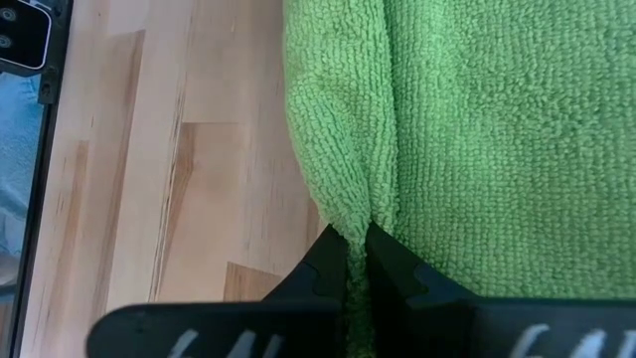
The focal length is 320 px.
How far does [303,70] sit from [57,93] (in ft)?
0.770

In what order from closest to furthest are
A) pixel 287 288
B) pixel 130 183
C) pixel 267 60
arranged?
pixel 287 288 → pixel 267 60 → pixel 130 183

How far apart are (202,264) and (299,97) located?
0.318 ft

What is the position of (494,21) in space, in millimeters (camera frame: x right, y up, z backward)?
(55, 51, -102)

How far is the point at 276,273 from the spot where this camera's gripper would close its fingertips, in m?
0.043

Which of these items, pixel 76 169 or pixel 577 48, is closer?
pixel 577 48

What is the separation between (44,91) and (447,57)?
0.284 m

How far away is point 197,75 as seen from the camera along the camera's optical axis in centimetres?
16.9

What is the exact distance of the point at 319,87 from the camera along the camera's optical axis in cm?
10.2

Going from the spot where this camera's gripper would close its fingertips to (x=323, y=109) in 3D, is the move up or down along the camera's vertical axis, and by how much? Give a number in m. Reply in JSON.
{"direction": "up", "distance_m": 0.040}

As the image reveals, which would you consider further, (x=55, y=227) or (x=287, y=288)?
(x=55, y=227)

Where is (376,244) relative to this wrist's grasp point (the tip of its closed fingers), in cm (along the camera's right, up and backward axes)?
(0.3, 0.2, 2.4)

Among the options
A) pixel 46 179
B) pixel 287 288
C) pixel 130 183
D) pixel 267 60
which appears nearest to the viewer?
pixel 287 288

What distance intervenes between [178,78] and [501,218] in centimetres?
17.0

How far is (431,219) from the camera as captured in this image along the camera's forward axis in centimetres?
9.9

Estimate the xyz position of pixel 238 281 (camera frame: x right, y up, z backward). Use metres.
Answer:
(-0.037, -0.044, -0.141)

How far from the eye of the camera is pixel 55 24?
9.47 inches

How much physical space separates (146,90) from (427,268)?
18.8cm

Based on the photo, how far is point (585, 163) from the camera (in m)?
0.086

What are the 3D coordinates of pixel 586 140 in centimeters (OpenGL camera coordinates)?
(7.2, 1.1, -8.7)

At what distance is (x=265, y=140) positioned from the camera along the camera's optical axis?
5.64 inches

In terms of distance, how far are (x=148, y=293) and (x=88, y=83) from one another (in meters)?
0.154

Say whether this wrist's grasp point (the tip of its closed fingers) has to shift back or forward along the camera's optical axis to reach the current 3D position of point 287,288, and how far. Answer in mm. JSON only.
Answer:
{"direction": "back", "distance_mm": 46}

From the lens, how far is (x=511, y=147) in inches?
3.72

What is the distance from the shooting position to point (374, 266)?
0.253 feet

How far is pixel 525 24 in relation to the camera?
98 millimetres

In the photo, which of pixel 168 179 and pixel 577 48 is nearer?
pixel 577 48
